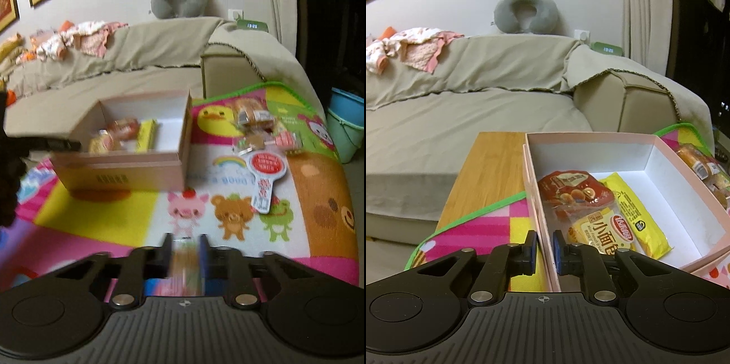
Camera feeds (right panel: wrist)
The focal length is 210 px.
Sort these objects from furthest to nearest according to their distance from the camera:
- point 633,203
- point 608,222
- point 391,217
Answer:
point 391,217, point 633,203, point 608,222

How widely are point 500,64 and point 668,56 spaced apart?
720 mm

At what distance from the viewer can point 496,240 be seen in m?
0.205

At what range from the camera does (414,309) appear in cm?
4.6

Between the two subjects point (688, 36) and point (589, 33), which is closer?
point (688, 36)

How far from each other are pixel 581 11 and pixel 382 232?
1398 millimetres

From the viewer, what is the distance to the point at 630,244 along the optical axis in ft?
0.555

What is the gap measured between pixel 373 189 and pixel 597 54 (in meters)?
0.813

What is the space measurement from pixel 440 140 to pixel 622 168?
0.461 metres

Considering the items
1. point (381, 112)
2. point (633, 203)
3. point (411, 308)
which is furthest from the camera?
point (381, 112)

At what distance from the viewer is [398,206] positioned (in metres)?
0.505

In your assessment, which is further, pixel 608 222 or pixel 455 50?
pixel 455 50

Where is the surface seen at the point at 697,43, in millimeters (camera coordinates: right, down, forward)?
(611, -567, 549)

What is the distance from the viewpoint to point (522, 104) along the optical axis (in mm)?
711

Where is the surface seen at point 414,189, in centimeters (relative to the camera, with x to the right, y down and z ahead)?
(-34.9, 1.9, 47.1)

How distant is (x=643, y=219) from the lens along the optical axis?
214mm

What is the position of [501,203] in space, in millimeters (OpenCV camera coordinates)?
(-57, 26, 255)

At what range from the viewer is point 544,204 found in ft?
0.724

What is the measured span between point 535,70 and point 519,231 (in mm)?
844

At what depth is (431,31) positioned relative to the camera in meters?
0.694

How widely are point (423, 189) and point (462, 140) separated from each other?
0.541ft

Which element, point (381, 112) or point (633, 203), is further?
point (381, 112)

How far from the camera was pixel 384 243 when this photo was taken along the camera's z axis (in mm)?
664
